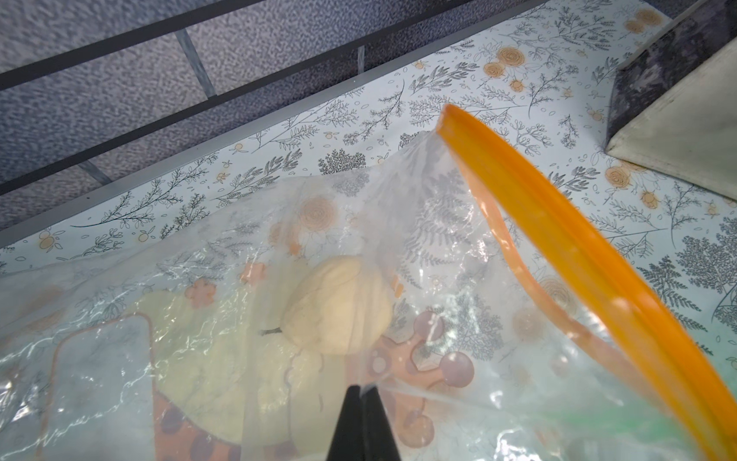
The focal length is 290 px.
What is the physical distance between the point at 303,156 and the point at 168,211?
0.156 meters

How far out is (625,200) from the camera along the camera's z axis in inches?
13.57

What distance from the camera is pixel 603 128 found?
387 millimetres

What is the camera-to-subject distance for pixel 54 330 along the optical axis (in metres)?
0.236

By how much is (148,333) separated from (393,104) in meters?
0.354

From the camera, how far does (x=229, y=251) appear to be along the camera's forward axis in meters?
0.282

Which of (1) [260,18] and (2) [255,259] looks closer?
(2) [255,259]

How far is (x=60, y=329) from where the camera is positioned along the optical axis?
0.237m

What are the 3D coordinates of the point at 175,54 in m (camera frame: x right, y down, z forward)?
(-0.191, -0.163, 0.283)

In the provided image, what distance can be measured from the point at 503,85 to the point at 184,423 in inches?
19.69

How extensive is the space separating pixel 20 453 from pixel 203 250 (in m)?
0.178

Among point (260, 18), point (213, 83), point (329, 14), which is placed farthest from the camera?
point (329, 14)

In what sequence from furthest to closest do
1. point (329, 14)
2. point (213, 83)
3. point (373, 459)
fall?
point (329, 14) → point (213, 83) → point (373, 459)

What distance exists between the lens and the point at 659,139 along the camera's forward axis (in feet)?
1.112

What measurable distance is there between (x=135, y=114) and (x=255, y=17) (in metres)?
0.159

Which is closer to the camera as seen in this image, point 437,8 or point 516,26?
point 437,8

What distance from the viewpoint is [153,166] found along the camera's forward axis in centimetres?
34.3

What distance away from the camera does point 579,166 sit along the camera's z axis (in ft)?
1.185

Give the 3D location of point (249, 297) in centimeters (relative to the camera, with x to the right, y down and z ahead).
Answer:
(-10.8, 5.7, 26.1)

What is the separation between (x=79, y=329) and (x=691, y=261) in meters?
0.593

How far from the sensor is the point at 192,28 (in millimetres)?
277

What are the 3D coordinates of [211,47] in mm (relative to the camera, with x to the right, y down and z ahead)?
(-163, -177, 298)

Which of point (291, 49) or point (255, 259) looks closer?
point (255, 259)
